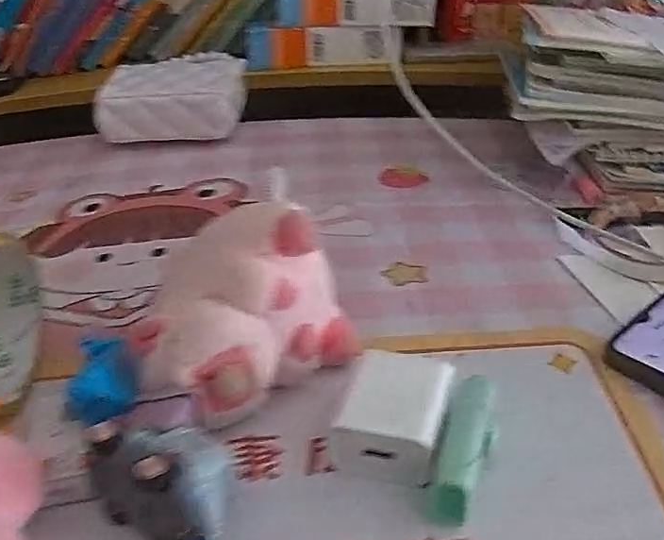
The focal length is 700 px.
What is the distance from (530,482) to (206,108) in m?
0.41

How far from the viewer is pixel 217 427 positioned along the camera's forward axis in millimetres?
286

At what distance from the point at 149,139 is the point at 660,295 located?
0.42m

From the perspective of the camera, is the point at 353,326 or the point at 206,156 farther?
the point at 206,156

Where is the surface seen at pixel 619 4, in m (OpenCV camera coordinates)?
(0.268, -0.269, 0.614)

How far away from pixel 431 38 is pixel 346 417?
50.9cm

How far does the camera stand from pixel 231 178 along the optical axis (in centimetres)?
52.5

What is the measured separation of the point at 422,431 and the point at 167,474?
9.7cm

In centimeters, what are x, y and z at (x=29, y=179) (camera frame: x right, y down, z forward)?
(-25.5, -8.2, 55.4)

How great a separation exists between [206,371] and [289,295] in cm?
4.8

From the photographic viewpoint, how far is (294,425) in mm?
298

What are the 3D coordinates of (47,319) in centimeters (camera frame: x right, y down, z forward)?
(-16.2, 2.3, 37.8)

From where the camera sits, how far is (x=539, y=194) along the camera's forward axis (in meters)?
0.49

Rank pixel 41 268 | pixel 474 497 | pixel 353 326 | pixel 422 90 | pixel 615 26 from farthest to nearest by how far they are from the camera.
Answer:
pixel 422 90, pixel 615 26, pixel 41 268, pixel 353 326, pixel 474 497

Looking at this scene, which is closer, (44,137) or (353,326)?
(353,326)

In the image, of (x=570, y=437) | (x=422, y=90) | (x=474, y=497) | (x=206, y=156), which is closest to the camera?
(x=474, y=497)

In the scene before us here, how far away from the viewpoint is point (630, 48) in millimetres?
425

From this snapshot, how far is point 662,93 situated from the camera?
432mm

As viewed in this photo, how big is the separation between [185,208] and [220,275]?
21.4 cm

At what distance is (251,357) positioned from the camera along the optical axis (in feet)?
0.92

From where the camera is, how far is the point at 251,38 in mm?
639

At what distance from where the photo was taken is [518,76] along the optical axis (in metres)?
0.51
